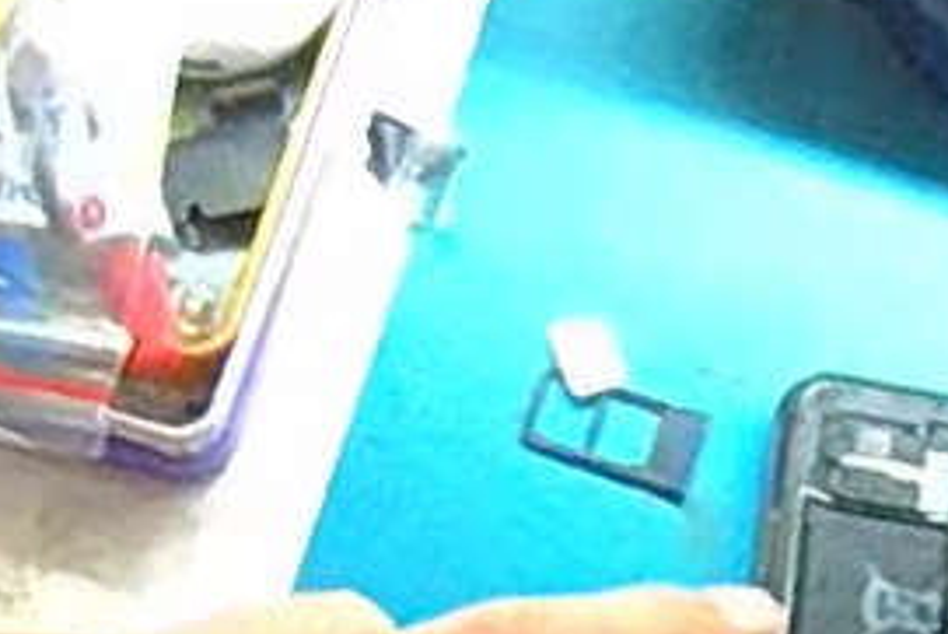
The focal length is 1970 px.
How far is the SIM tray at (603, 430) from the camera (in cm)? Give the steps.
Endpoints: (529, 402), (700, 460)
Real size ≈ 2.9 cm
Size in pixels = √((700 − 529)² + (460 − 402)²) = 181 px
Depth = focal length × real size / size in pixels = 1970 × 2.9 / 181 = 31.6 cm
